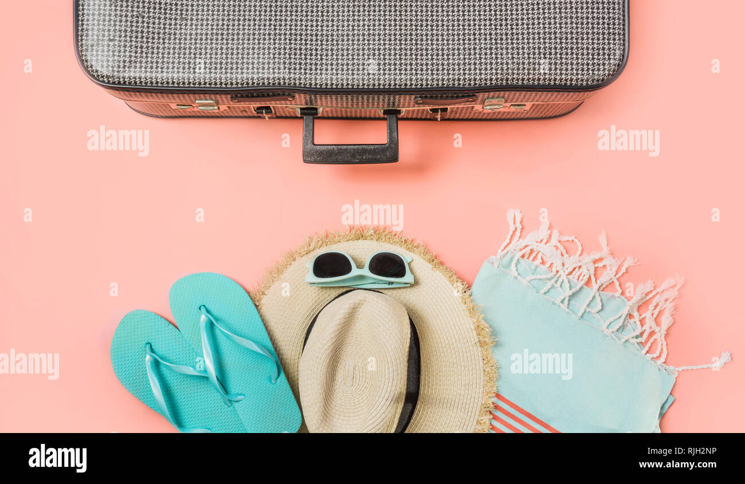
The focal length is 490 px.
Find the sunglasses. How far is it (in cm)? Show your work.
Pixel: (360, 278)
Endpoints: (309, 270), (410, 272)
Size in the image = √((410 − 309)² + (272 − 270)²) = 101 px
Physical size ≈ 14.1 cm
Distance from the camera = focal length × physical size ÷ size in the image = 490 × 14.1 ÷ 101 = 68.4 cm
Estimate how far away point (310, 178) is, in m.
0.729
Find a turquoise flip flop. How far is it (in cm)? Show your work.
Pixel: (235, 350)
Endpoints: (189, 275), (290, 432)
Size in the image = √((290 − 189)² + (432 − 275)²) = 187 px
Physical size ≈ 26.3 cm
Distance from the camera = focal length × physical size ÷ size in the image = 490 × 26.3 ÷ 187 = 68.9 cm
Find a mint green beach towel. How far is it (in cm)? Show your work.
Pixel: (575, 337)
Endpoints: (501, 248), (655, 431)
Size in the image = √((655 − 501)² + (431 − 248)²) = 239 px
Physical size ≈ 34.5 cm
Distance from the camera = focal length × physical size ÷ size in the image = 490 × 34.5 ÷ 239 = 70.7 cm
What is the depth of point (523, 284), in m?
0.710
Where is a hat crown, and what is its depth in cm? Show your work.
Pixel: (355, 364)
Endpoints: (340, 431), (373, 291)
Size in the image = √((373 − 340)² + (431 − 291)²) = 144 px
Physical size ≈ 17.6 cm
Distance from the camera = focal length × physical size ÷ size in the image = 490 × 17.6 ÷ 144 = 59.9 cm
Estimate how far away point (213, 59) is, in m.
0.585
